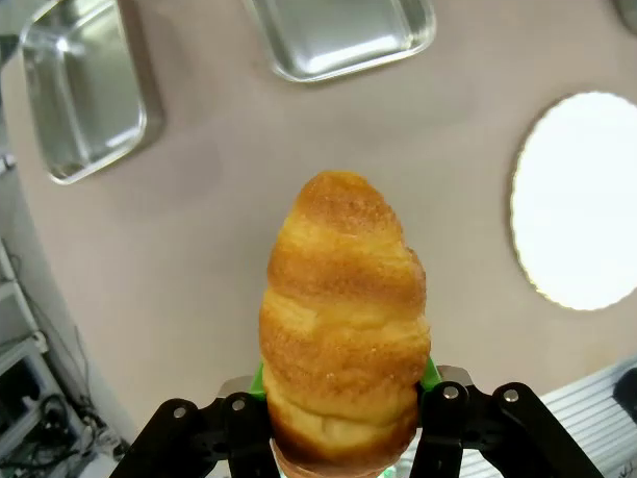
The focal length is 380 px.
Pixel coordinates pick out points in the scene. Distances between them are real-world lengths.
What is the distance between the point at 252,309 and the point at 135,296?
0.133 meters

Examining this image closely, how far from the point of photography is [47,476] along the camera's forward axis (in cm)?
108.1

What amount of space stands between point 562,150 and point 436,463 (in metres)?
0.329

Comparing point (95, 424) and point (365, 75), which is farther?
point (95, 424)

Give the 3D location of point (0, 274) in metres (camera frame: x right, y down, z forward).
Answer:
(-1.567, 0.163, 1.384)

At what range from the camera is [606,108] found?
0.908ft

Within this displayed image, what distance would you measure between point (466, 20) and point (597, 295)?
0.306 m

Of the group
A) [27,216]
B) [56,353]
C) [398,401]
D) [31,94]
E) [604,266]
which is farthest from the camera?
[56,353]

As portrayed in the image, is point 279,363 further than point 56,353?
No

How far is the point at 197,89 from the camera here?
12.45 inches

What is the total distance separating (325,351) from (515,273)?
0.311m

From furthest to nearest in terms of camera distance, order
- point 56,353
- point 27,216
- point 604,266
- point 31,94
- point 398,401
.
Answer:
point 56,353
point 27,216
point 604,266
point 31,94
point 398,401

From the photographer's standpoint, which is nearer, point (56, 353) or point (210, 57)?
point (210, 57)

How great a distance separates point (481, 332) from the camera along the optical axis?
0.356m

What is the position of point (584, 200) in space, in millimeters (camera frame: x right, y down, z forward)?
(262, -40, 308)

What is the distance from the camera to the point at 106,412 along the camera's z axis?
4.965 ft

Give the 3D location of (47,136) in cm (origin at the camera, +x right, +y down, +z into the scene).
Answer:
(-26.4, -10.1, 29.3)

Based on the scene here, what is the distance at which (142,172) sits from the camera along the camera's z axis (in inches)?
13.39

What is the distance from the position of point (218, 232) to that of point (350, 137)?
0.150 metres

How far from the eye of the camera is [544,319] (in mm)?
347

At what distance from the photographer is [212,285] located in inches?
14.32

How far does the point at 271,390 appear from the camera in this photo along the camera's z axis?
0.101 m

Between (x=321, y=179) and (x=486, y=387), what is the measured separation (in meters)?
0.376
